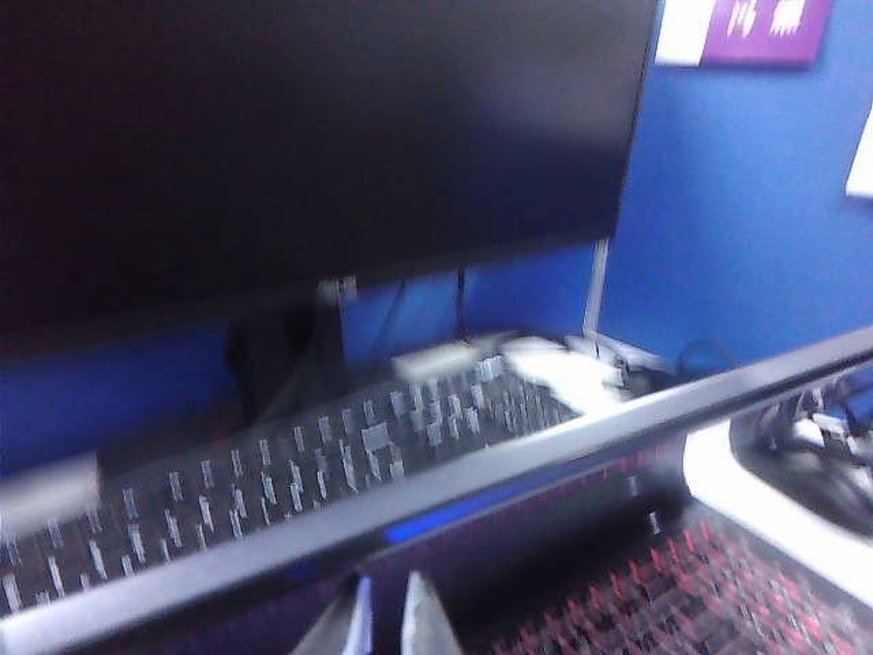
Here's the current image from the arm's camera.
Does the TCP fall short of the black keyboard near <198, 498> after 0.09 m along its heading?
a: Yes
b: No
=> a
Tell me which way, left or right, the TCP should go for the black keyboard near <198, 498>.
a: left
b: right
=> a
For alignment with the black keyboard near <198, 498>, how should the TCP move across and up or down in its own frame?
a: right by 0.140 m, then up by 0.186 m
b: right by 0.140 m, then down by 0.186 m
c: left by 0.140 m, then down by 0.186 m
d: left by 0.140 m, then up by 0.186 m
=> c
